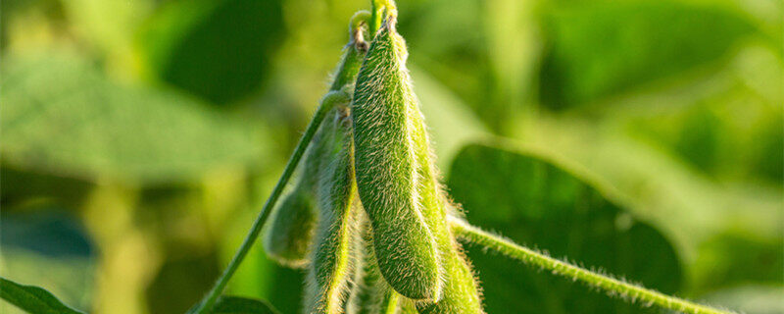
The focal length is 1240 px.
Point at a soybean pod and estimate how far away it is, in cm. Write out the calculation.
Location: (394, 171)
Endpoints: (386, 20), (412, 298)
Apparent span = √((412 - 386)² + (298 - 20)²) = 279 px
True span ≈ 4.8 cm
Depth = focal length · true span / apparent span = 1240 · 4.8 / 279 = 21.3 cm
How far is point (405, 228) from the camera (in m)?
0.21
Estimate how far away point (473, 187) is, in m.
0.28
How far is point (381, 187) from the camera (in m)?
0.21
